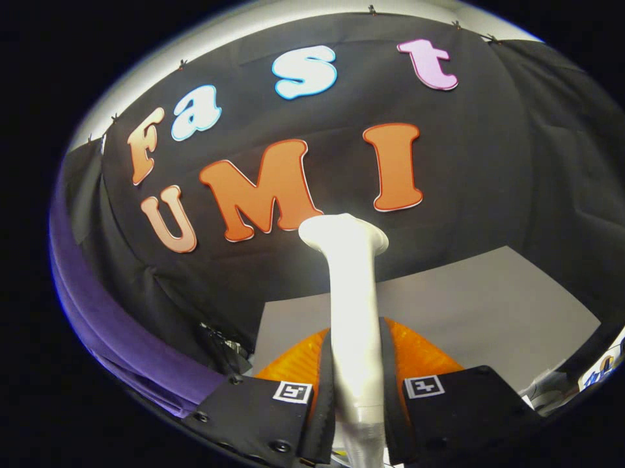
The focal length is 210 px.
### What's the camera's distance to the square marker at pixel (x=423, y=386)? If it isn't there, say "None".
5.1 cm.

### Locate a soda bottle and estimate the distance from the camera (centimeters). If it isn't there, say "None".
None

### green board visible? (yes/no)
No.

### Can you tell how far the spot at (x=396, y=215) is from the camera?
66.2 cm.

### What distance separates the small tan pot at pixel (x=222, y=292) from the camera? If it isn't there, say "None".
None

